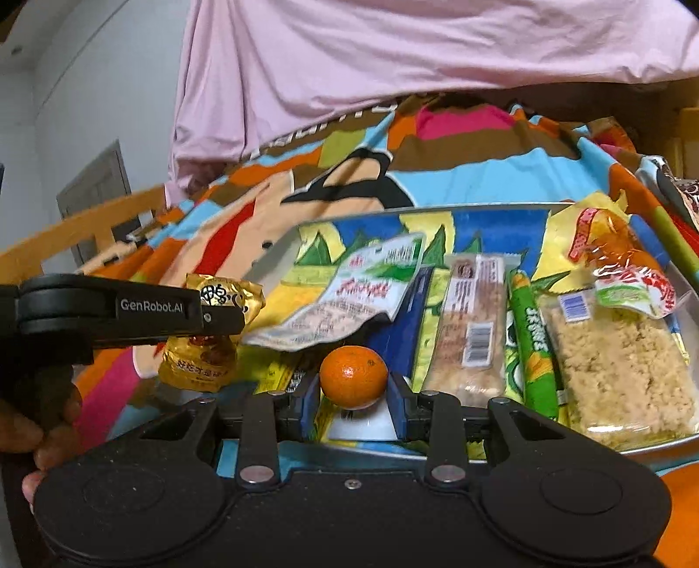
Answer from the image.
Is the camera more than 100 mm away from point (399,290)?
yes
From the viewpoint of this shot, is point (591,175) under 600 mm away?
yes
please estimate depth for point (338,90)
Measure in millimeters. No need to be exact. Reply in plain English.
Roughly 525 mm.
